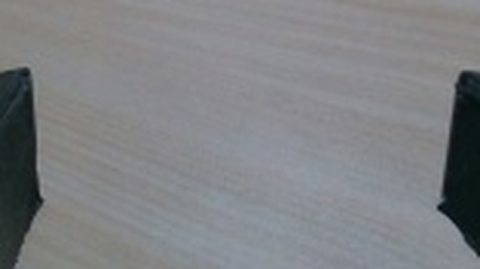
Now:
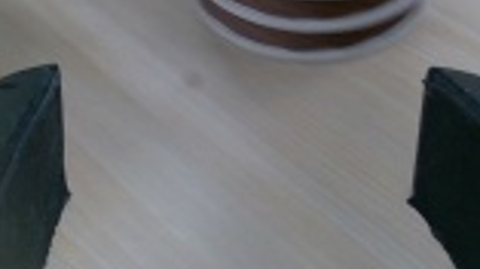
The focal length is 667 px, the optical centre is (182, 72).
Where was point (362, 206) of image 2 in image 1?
out of view
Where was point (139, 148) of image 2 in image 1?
out of view
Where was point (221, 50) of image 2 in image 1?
out of view
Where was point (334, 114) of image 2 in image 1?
out of view
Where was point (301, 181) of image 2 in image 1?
out of view
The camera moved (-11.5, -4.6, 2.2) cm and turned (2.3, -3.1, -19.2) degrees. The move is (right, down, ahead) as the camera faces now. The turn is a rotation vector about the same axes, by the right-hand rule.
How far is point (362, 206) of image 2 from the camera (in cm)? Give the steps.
In image 1: out of view, so can't triangulate
Depth by eye ≈ 18.5 cm
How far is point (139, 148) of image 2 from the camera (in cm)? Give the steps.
In image 1: out of view, so can't triangulate
Depth by eye ≈ 20.4 cm
